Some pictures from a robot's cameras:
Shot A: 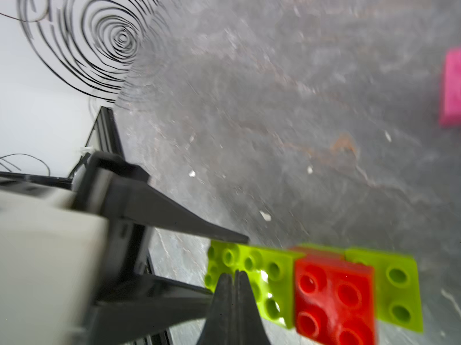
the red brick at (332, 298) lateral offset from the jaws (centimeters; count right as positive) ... +4.3
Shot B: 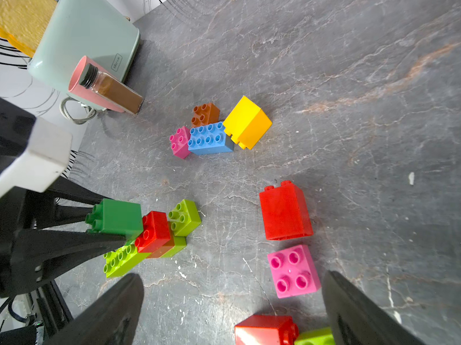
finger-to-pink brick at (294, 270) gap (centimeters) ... 8.0
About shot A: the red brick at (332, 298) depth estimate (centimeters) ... 8.4
